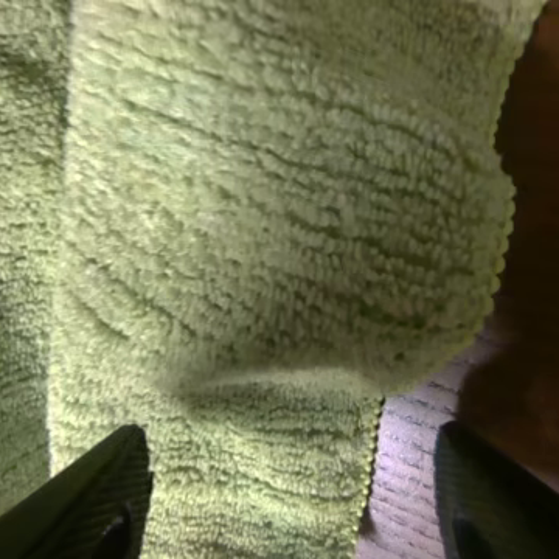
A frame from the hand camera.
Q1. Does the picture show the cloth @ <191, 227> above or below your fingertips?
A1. above

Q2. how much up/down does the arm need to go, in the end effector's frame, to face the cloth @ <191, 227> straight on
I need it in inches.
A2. up by 1.9

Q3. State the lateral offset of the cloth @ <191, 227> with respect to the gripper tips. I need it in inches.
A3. left by 0.5

